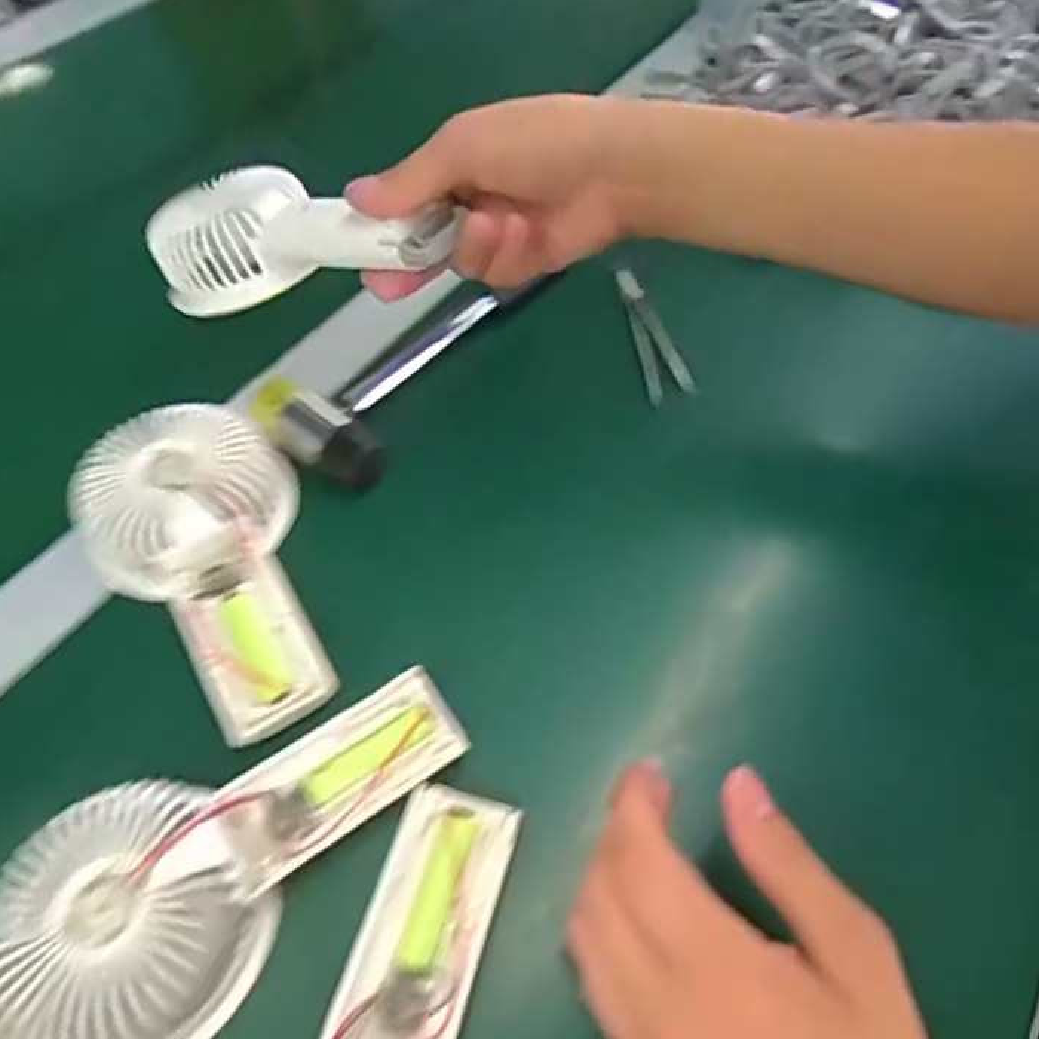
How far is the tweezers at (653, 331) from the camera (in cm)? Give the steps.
Edges: (615, 267), (661, 404)
Actual span across the view ≈ 8.1 cm
Span in the image = √((661 − 615)² + (404 − 267)²) = 145 px
Focal length ≈ 850 px
Depth = focal length × actual span ÷ span in the image = 850 × 8.1 ÷ 145 = 47.5 cm
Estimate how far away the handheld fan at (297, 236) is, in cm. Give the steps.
Edges: (160, 274), (459, 210)
Actual span across the view ≈ 14.8 cm
Span in the image = √((459 − 160)² + (274 − 210)²) = 306 px
Depth = focal length × actual span ÷ span in the image = 850 × 14.8 ÷ 306 = 41.1 cm
